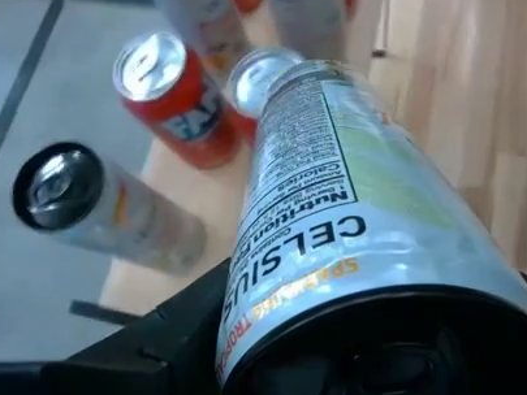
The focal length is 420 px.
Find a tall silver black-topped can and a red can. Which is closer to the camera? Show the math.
Tall silver black-topped can: pixel (81, 200), depth: about 23.2 cm
Red can: pixel (171, 95), depth: about 29.0 cm
Depths: 23.2 < 29.0
Closer: tall silver black-topped can
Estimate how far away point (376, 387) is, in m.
0.065
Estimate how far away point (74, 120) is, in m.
1.622
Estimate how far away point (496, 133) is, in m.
0.534
